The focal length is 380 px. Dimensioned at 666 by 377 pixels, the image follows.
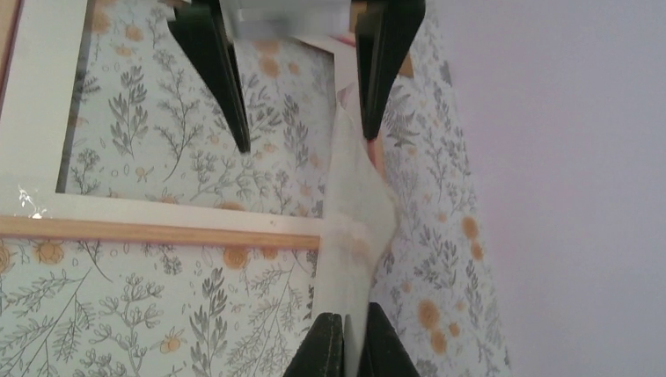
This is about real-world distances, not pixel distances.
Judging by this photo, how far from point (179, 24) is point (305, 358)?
0.16 meters

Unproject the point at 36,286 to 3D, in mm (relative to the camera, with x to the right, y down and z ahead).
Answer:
(-248, 83, 313)

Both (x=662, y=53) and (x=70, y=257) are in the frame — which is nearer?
(x=70, y=257)

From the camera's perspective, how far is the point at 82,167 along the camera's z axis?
0.36 m

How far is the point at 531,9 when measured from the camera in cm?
60.4

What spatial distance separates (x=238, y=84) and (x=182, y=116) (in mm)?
253

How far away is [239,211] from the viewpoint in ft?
1.41

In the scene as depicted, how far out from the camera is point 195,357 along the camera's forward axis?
35.8 cm

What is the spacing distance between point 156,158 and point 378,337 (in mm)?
384

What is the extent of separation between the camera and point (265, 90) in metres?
0.50

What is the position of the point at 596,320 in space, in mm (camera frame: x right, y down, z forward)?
(347, 174, 485)

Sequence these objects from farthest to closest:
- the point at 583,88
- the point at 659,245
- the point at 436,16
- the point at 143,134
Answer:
the point at 436,16, the point at 583,88, the point at 659,245, the point at 143,134

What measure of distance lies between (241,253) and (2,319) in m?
0.20

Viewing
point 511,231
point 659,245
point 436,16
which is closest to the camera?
point 659,245

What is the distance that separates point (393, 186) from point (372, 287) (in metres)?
0.16

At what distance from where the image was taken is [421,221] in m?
0.57

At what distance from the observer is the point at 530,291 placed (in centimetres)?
56.6

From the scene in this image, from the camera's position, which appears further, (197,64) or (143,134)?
(143,134)

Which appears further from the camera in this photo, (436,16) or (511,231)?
(436,16)

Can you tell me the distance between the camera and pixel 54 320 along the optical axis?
12.31 inches

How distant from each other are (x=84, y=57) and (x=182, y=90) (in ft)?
0.32

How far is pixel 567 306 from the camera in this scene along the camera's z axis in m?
0.52

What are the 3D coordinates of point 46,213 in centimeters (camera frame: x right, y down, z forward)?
(-25.3, 2.2, 33.2)
